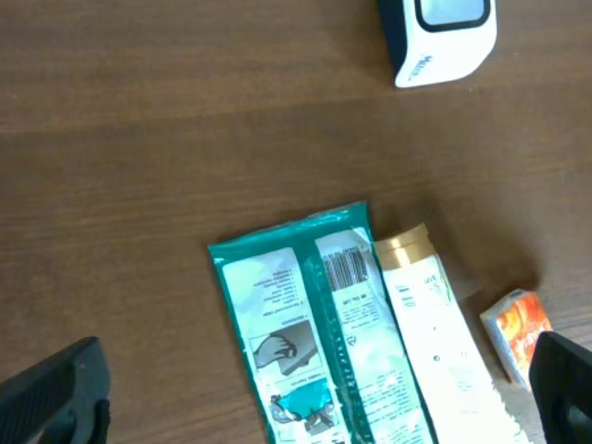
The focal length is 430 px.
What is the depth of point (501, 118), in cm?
44.7
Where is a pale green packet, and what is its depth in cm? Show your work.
Position in the image: (328, 370)
Edge pixels: (245, 365), (394, 323)
Size in pixels = sqrt((394 - 245)**2 + (365 - 323)**2) = 155 px
Real size ~ 12.9 cm
Depth = focal length * real size / size in pixels = 430 * 12.9 / 155 = 35.8 cm
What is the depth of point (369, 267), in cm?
37.4
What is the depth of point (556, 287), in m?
0.429
